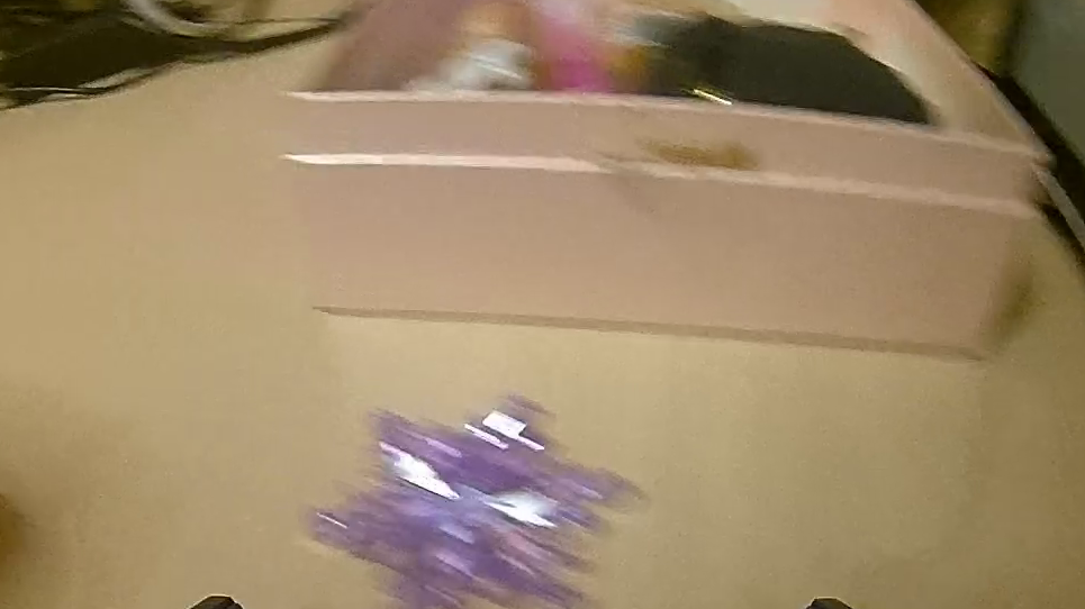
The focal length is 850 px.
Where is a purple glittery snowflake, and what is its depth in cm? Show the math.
Position in the image: (470, 520)
Edges: (316, 536), (630, 501)
Size in the image = sqrt((630 - 316)**2 + (536 - 501)**2) = 316 px
Physical size ~ 6.8 cm
Depth = focal length * physical size / size in the image = 850 * 6.8 / 316 = 18.3 cm
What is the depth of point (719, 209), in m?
0.20
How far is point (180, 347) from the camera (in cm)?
22.1
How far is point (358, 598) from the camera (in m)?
0.17
